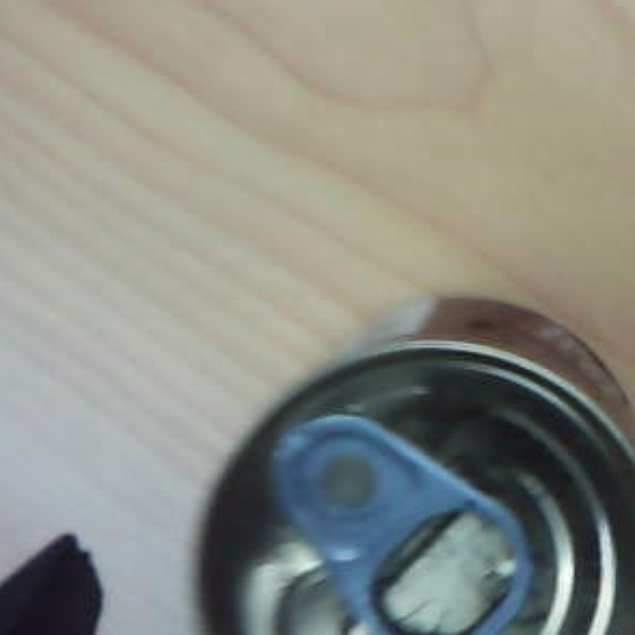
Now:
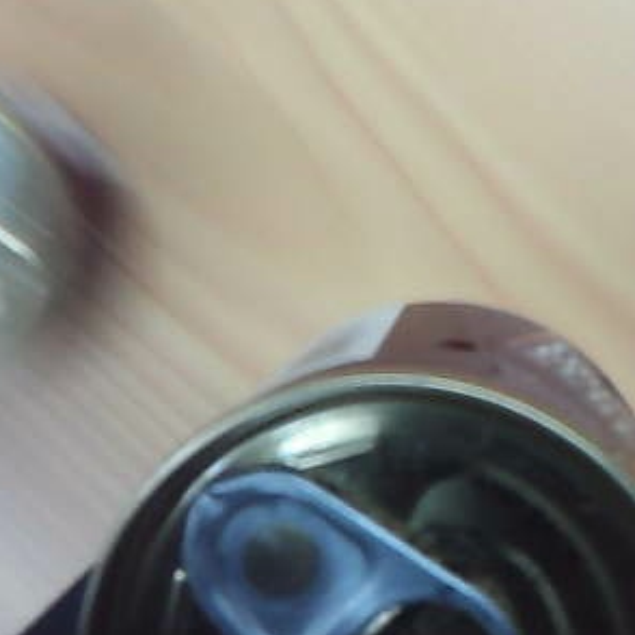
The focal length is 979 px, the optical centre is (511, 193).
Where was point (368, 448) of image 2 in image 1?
moved
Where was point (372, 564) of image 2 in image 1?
moved
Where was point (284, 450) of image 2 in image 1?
moved
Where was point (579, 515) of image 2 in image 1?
on the gripper
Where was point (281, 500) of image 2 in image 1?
moved
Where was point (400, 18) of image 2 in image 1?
out of view
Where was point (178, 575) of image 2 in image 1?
on the gripper
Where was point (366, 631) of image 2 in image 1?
moved
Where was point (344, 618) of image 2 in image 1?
moved
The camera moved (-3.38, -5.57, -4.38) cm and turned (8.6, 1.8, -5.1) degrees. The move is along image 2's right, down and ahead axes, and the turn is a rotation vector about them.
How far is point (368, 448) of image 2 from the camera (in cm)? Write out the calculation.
Same point in image 1: it moved, so can't triangulate
Estimated depth ≈ 8.3 cm
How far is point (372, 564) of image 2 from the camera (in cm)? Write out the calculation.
Same point in image 1: it moved, so can't triangulate
Estimated depth ≈ 8.0 cm
